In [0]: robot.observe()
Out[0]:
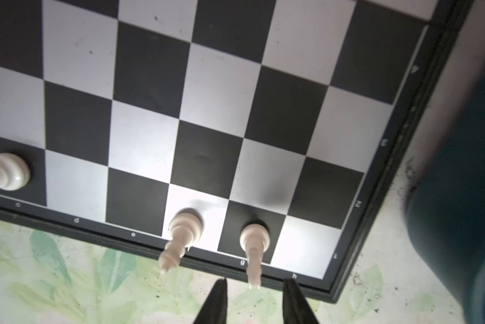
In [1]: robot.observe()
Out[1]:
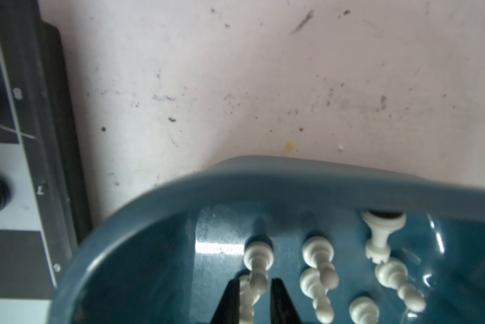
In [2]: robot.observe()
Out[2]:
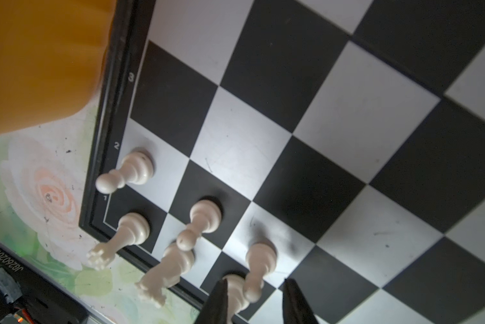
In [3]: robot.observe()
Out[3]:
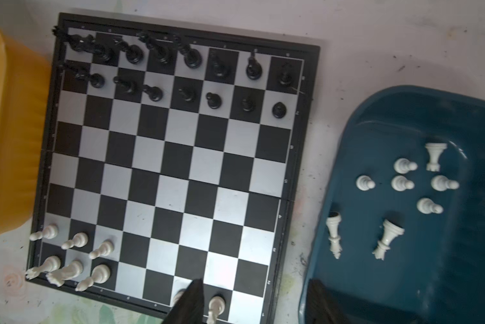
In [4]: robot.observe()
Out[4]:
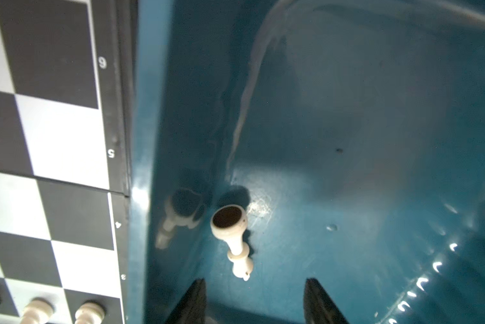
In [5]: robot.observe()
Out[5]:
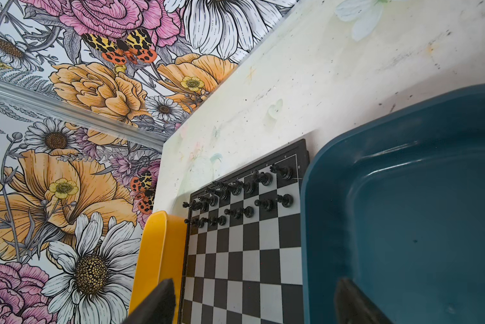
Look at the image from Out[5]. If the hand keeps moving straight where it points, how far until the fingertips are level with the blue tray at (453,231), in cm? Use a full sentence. The along-axis distance from the fingertips to the blue tray at (453,231) works out to 6 centimetres.
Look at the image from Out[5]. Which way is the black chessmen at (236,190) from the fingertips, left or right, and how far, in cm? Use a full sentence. For the fingers to line up with the black chessmen at (236,190), the hand should shift 3 centimetres left.
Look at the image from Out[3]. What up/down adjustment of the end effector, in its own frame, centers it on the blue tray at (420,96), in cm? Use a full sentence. In the end effector frame, the vertical misalignment between the approach axis and the blue tray at (420,96) is 5 centimetres up.
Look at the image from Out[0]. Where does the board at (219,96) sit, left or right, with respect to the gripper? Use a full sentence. The board at (219,96) is positioned to the gripper's left.
